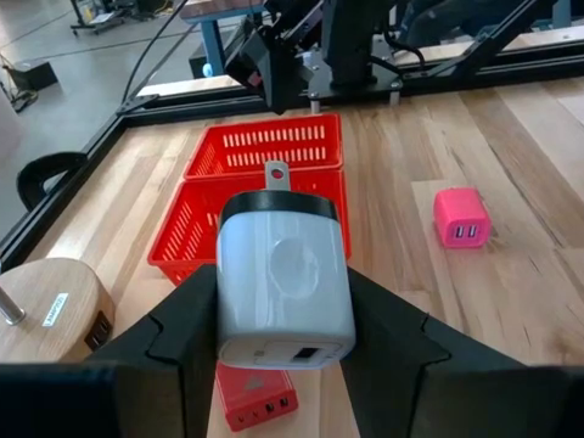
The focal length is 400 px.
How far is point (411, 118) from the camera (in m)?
0.503
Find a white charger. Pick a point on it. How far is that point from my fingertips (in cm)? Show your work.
Where the fingertips would meet: pixel (273, 291), depth ≈ 11.0 cm
White charger: pixel (287, 330), depth ≈ 8.2 cm
Ahead = object depth − fingertip depth = 8.2 − 11.0 = -2.8 cm
Right of the fingertips ≈ 0.0 cm
Down from the fingertips ≈ 0.3 cm
Distance = √(ahead² + right² + down²) = √((-2.8)² + 0.0² + 0.3²) = 2.8 cm
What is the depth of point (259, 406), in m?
0.243
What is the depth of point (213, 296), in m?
0.088
